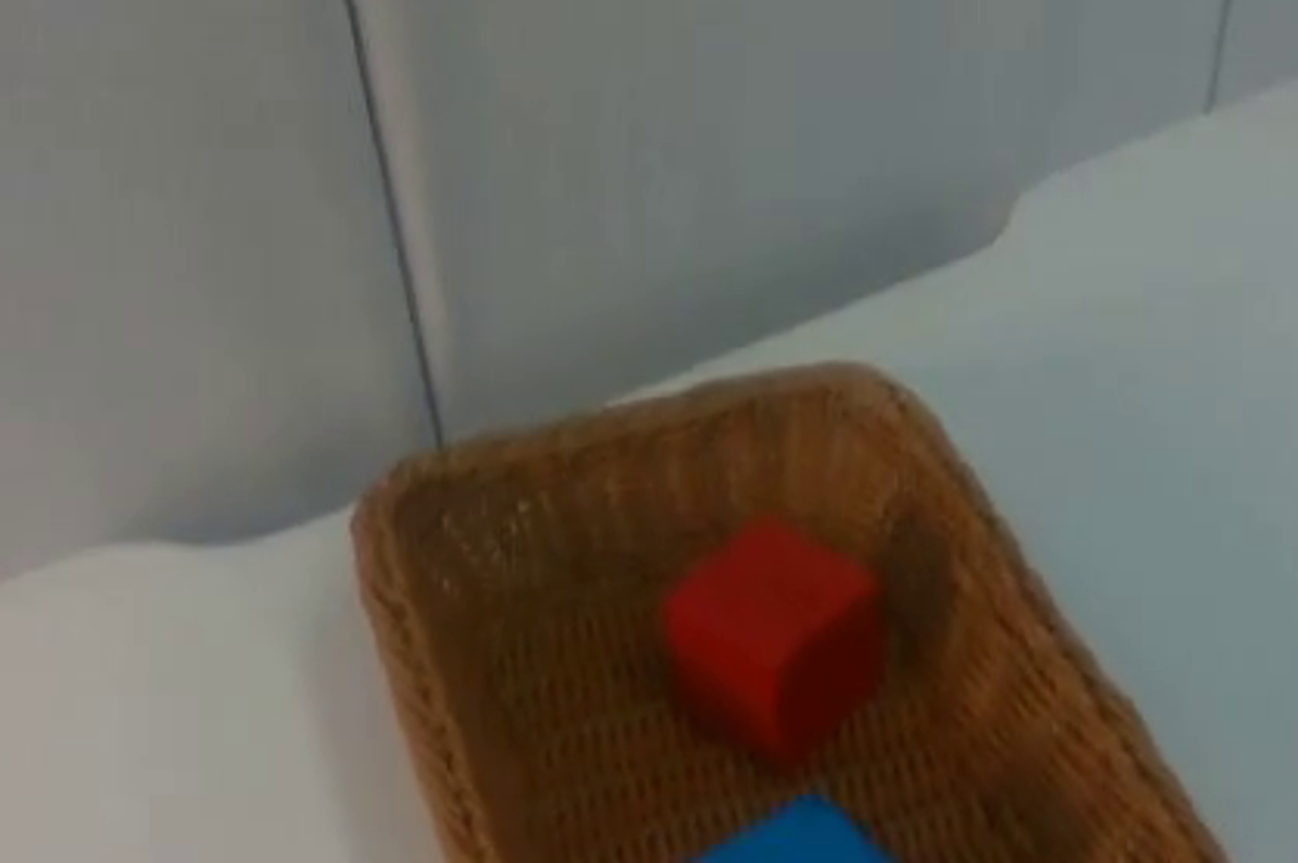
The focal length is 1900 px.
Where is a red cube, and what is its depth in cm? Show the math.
Location: (771, 628)
Opposite edges: (699, 714), (853, 561)
Apparent size = √((853 − 699)² + (714 − 561)²) = 217 px
Physical size ≈ 7.0 cm
Distance from the camera = focal length × physical size ÷ apparent size = 1900 × 7.0 ÷ 217 = 61.3 cm
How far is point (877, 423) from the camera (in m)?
0.651
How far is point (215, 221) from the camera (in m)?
0.636
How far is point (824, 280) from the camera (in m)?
0.818
